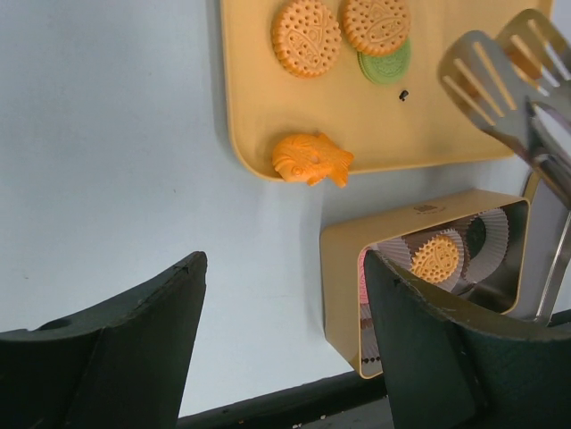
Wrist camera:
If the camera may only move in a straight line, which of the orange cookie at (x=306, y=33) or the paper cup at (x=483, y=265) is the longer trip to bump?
the paper cup
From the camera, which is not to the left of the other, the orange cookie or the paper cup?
the paper cup
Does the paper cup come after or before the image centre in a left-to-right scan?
after
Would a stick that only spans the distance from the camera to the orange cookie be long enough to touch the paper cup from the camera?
no
